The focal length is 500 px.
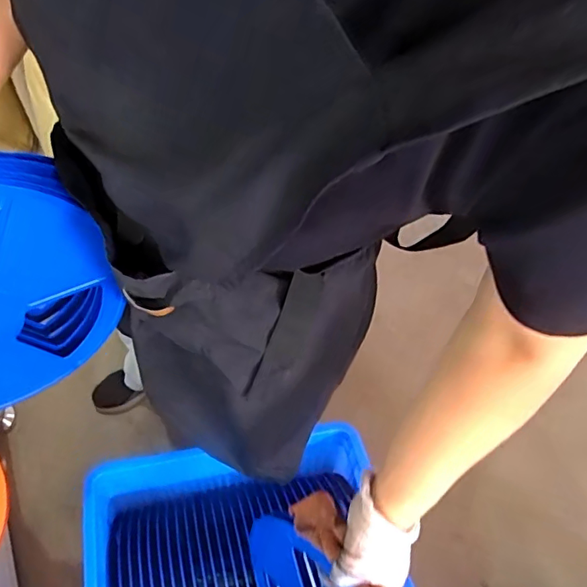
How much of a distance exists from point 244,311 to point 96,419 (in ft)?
3.04

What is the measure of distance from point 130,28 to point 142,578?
79.8 cm

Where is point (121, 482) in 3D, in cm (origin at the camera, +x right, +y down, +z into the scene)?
(-31.4, 34.4, 81.7)

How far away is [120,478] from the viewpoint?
80.7 cm

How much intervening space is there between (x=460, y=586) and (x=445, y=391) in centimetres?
101.2

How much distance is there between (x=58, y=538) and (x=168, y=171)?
108.0cm

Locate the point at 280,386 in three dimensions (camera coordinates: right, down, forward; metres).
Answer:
(-0.017, 0.099, 0.502)

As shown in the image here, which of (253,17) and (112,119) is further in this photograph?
(112,119)

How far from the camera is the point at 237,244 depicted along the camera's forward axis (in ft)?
0.83

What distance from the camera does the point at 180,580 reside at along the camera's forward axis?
75.1 cm

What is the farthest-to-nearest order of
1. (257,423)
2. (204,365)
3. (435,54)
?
1. (204,365)
2. (257,423)
3. (435,54)

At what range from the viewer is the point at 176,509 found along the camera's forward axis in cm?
86.8

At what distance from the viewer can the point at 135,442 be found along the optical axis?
3.890 ft

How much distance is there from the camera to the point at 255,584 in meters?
0.76

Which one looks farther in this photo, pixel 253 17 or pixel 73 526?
pixel 73 526

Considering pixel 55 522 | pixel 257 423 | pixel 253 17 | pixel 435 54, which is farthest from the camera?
pixel 55 522

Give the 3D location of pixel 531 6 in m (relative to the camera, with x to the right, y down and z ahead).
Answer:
(0.066, -0.080, 0.171)

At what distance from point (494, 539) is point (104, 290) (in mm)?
1124

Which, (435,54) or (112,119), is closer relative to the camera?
(435,54)

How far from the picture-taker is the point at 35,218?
42.2cm

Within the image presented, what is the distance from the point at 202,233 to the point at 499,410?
27.1cm

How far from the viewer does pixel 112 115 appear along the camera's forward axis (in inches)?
10.73

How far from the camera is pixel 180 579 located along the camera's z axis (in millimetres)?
753
